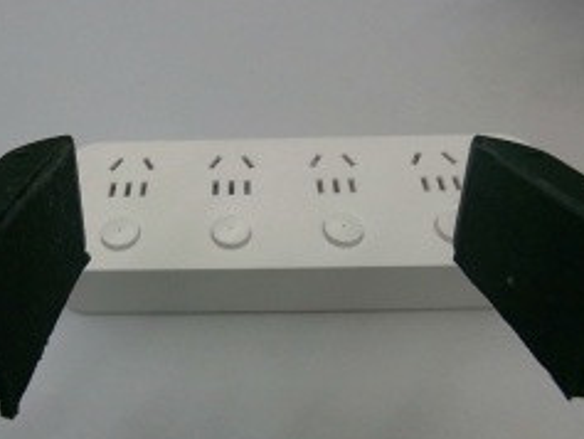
> hey which is further back, the surface at (190, 339) or the surface at (476, 13)
The surface at (476, 13) is the farther one.
> What's the range from the camera to the surface at (563, 210)?
About 8.6 centimeters from the camera.
> Less than 30 centimeters from the camera: is that where the surface at (454, 201) is? Yes or no?
yes
> Camera distance of the surface at (311, 173)?
About 22.4 centimeters from the camera.
> What's the camera depth reading for the surface at (543, 20)?
The surface at (543, 20) sits about 36.0 centimeters away.
